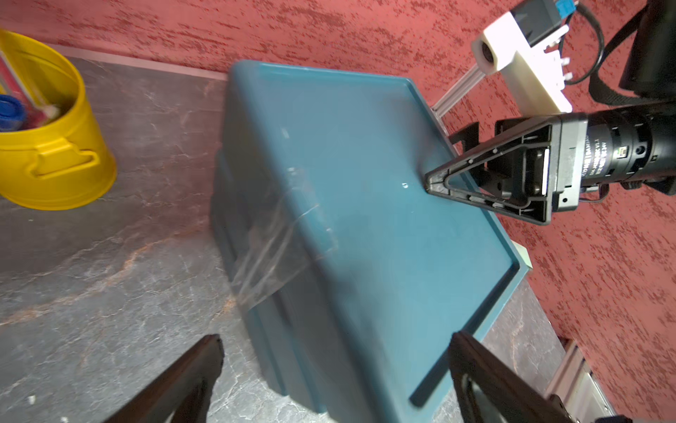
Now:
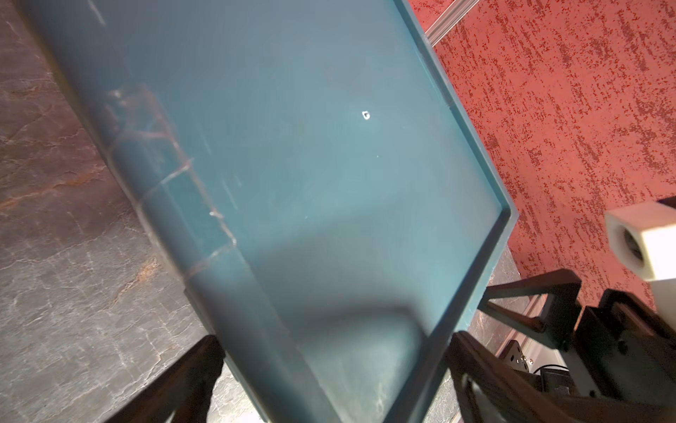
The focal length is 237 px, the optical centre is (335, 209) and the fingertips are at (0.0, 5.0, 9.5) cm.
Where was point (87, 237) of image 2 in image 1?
[190, 275]
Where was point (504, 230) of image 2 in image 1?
[513, 279]
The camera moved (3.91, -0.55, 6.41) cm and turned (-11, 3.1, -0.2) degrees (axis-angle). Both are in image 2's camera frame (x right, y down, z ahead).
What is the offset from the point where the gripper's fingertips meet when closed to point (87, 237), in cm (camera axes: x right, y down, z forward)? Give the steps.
Match in image 1: (190, 275)
Lens distortion: small
With the camera's turn undone = (190, 275) rotated by (11, -3.1, 0.2) degrees = (177, 229)
Shift in x = 177 - 87 = 90 px
Pixels from centre = 177 - 335 = -158 px
Depth = (focal length * move right - pixels from centre * move ahead) / shift = (237 * 3.91 - (-158) * 6.41) / 90 = (926.67 - (-1012.78)) / 90 = 1939.45 / 90 = 21.5 cm
Right of the camera ~ -22.7 cm
Down from the camera ~ 2.4 cm
Offset = (right, down, depth) - fingertips = (-22.7, 2.4, 21.5) - (0.0, 5.0, 9.5) = (-22.7, -2.6, 12.0) cm
Would closing now pinch that exact spot? no
